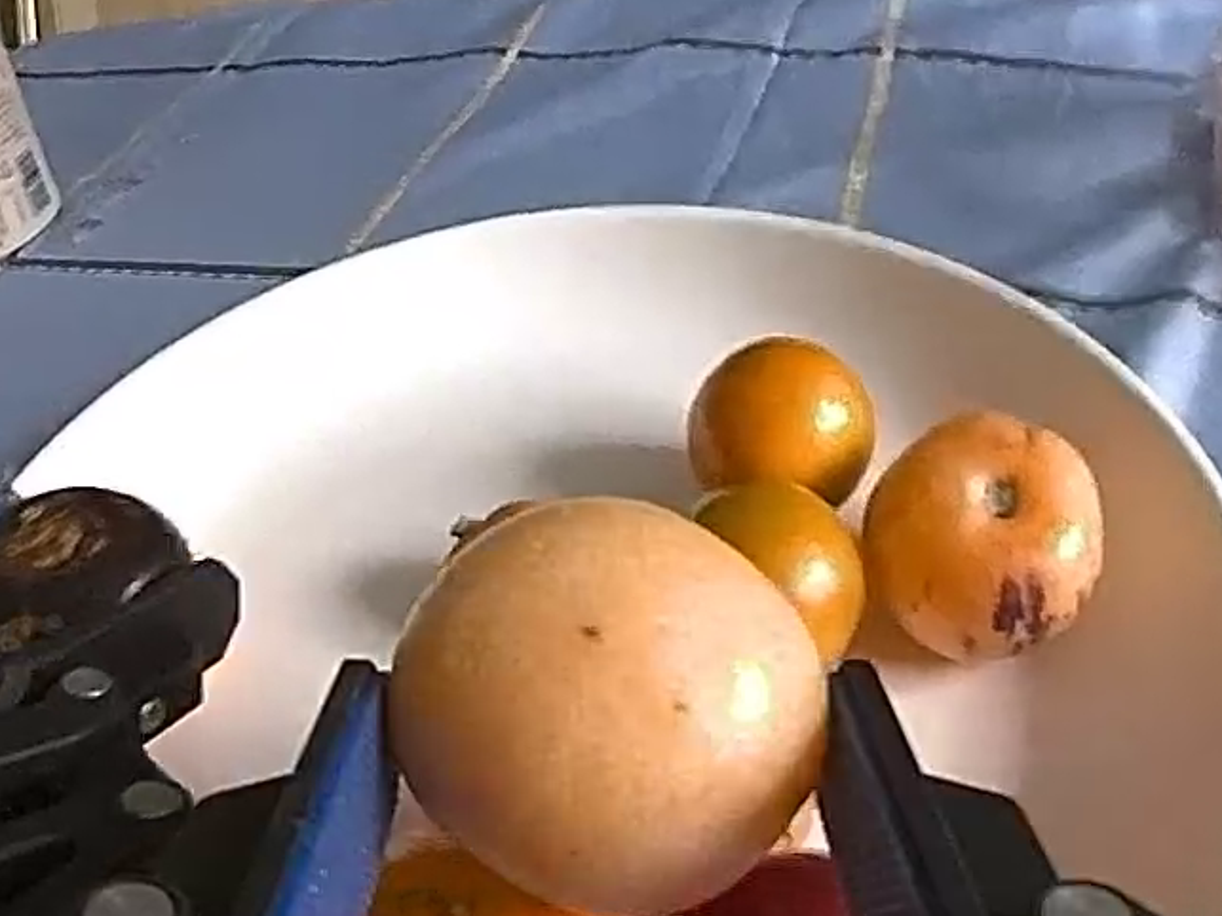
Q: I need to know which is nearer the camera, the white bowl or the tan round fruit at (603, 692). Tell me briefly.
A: The tan round fruit is closest.
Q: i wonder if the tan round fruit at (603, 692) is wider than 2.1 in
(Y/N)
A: N
